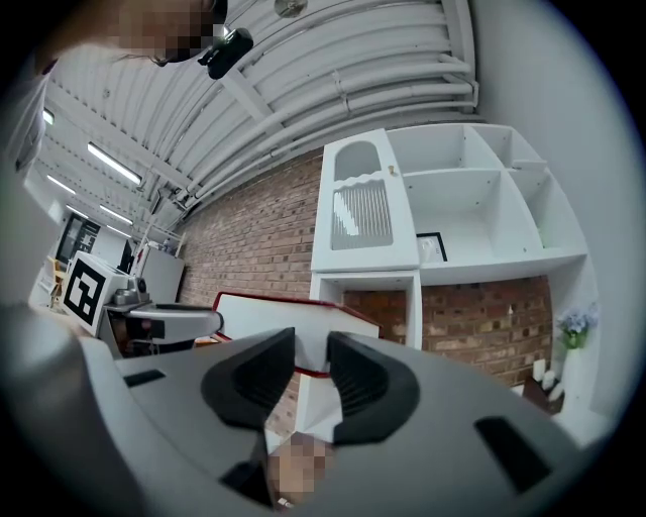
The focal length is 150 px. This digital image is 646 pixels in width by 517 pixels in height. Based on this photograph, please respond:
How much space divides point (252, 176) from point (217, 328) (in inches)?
75.72

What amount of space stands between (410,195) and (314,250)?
420mm

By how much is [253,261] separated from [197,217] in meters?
2.010

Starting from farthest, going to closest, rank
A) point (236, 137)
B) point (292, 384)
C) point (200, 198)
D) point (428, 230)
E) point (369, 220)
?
point (200, 198) > point (236, 137) > point (292, 384) > point (428, 230) > point (369, 220)

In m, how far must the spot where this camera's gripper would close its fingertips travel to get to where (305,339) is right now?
0.009

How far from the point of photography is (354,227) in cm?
44.2

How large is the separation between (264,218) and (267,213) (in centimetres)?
4.9

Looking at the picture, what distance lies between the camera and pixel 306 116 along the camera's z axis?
1194 mm

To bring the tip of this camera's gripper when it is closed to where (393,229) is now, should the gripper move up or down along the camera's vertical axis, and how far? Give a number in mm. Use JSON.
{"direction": "up", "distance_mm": 128}

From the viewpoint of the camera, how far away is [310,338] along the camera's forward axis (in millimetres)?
106

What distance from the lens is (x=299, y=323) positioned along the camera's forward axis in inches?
4.40

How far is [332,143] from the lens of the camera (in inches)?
25.14

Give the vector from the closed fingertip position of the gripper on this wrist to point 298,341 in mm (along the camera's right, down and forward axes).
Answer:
(-7, 12, 2)

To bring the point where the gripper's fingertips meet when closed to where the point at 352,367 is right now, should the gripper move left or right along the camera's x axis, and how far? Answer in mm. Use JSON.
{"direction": "right", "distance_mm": 28}

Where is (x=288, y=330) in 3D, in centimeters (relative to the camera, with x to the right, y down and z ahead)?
(-2.1, 5.3, 10.3)

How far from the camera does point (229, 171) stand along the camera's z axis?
1.462 meters

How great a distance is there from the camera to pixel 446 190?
1.424ft

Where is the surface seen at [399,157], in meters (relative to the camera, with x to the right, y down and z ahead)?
(0.408, -0.500, 0.621)

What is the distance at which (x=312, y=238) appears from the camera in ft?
2.940

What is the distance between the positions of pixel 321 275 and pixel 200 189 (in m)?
2.421

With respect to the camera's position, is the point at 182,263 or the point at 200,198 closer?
the point at 182,263

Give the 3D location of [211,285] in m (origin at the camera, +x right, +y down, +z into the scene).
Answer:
(-0.972, 0.253, 1.235)

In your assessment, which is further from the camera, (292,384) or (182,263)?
(182,263)

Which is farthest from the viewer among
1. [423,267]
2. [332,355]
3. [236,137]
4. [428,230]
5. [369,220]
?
[236,137]

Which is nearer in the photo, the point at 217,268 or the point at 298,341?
the point at 298,341

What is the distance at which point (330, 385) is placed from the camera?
468 mm

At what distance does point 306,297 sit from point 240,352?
28.93 inches
